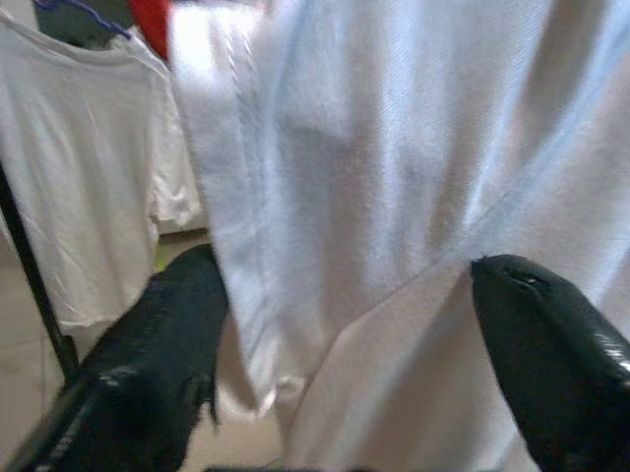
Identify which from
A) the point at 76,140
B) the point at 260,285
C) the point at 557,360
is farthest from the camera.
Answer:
the point at 76,140

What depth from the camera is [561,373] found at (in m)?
0.07

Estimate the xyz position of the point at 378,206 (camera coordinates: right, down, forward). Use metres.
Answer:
(0.013, -0.006, 0.091)

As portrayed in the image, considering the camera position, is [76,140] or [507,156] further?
[76,140]

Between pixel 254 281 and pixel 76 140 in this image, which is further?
pixel 76 140

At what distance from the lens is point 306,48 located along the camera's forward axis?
0.248ft

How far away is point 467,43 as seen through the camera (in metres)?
0.08

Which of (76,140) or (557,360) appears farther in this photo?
(76,140)

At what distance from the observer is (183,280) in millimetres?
77

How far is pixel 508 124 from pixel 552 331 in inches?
1.81

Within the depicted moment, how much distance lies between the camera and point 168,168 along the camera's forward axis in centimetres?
60.2

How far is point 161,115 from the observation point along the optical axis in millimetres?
564

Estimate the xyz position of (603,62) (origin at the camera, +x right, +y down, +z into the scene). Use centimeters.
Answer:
(6.0, -3.7, 8.5)

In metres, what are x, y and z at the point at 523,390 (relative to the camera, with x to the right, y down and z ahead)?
(0.039, 0.031, 0.078)

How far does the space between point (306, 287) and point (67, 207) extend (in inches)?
29.29

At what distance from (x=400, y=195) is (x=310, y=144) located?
24mm

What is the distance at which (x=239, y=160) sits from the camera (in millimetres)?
79

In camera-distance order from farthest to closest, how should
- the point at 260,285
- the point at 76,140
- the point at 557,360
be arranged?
the point at 76,140
the point at 260,285
the point at 557,360

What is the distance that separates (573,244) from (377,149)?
5.8 centimetres

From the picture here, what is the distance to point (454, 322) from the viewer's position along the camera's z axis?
103mm

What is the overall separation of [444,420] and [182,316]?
0.08 m

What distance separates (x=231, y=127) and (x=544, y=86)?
0.222ft

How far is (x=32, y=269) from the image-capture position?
26.96 inches
